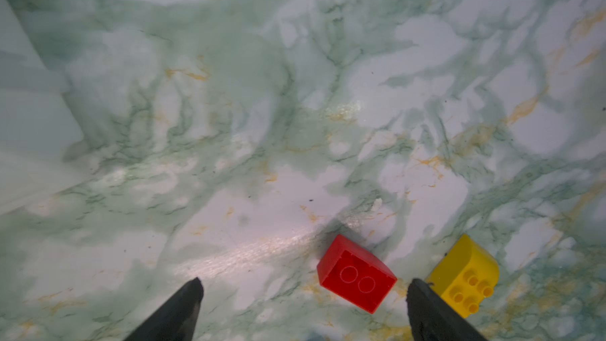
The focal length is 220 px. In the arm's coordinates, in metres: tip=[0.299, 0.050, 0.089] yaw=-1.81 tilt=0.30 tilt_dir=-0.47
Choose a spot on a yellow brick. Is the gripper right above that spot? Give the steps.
Yellow brick: at (464, 274)
Where the gripper would land: (291, 217)
Error right in the image ≈ 0.129 m
Error up in the image ≈ -0.040 m
Image right, in the arm's axes = (cos(yaw), sin(yaw)) = (cos(-1.81), sin(-1.81)) = (-0.237, -0.972)
Image up, in the arm's axes = (-sin(yaw), cos(yaw)) = (0.972, -0.237)
Move = error right × image right + error up × image up = 0.129 × (-0.237, -0.972) + (-0.040) × (0.972, -0.237) = (-0.069, -0.116) m
Target = tip + move = (0.299, 0.050) + (-0.069, -0.116) = (0.230, -0.066) m
Distance to move = √((-0.069)² + (-0.116)²) = 0.135 m
Lined up (within 0.02 m)? 0.135 ≥ 0.02, so no
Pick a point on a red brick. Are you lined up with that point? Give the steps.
Red brick: at (356, 277)
Where the gripper would land: (291, 217)
Error right in the image ≈ 0.044 m
Error up in the image ≈ -0.033 m
Image right, in the arm's axes = (cos(yaw), sin(yaw)) = (cos(-1.81), sin(-1.81)) = (-0.237, -0.972)
Image up, in the arm's axes = (-sin(yaw), cos(yaw)) = (0.972, -0.237)
Move = error right × image right + error up × image up = 0.044 × (-0.237, -0.972) + (-0.033) × (0.972, -0.237) = (-0.043, -0.035) m
Target = tip + move = (0.299, 0.050) + (-0.043, -0.035) = (0.256, 0.015) m
Distance to move = √((-0.043)² + (-0.035)²) = 0.055 m
Lined up (within 0.02 m)? 0.055 ≥ 0.02, so no
